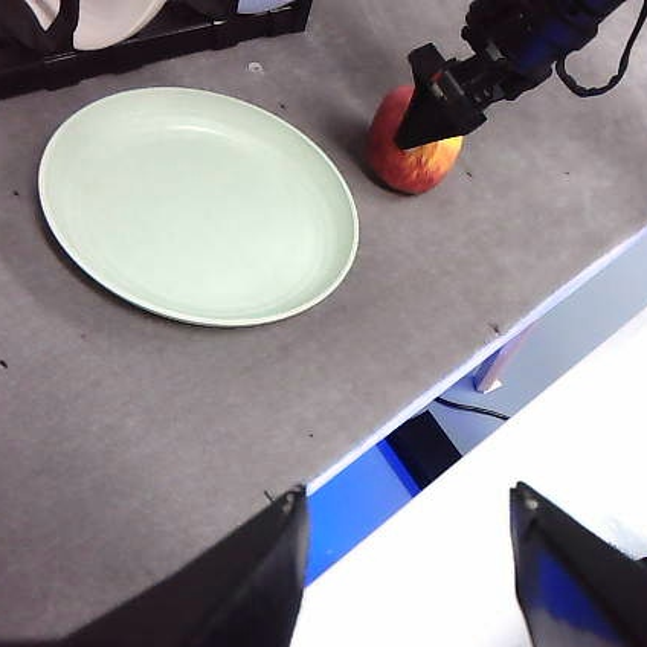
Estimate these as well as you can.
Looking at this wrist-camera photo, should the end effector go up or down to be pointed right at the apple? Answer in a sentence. In the camera picture, the vertical way to aim at the apple is up.
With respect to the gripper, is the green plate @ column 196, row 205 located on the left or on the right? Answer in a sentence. To center on the green plate, the arm must translate left.
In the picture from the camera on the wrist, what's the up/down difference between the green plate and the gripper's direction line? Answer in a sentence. For the arm to point straight at the green plate, its up/down shift in the gripper's own frame is 1.0 centimetres up.
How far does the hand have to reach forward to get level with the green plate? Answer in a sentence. The forward offset of the green plate from the gripper's fingertips along the gripper's pointing direction is 36.4 centimetres.
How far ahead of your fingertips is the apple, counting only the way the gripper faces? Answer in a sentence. The axial distance from the jaws to the apple is 44.0 centimetres.
